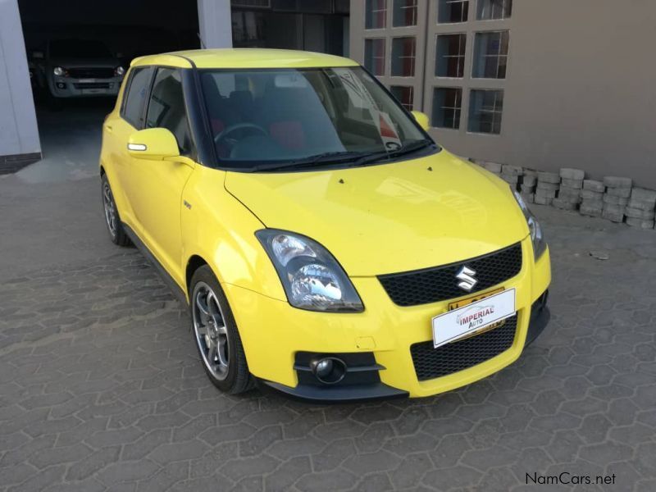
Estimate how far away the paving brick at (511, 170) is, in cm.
673.2
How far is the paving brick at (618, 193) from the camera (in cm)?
576.0
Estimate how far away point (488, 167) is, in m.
6.992
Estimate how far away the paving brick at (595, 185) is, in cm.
593.0
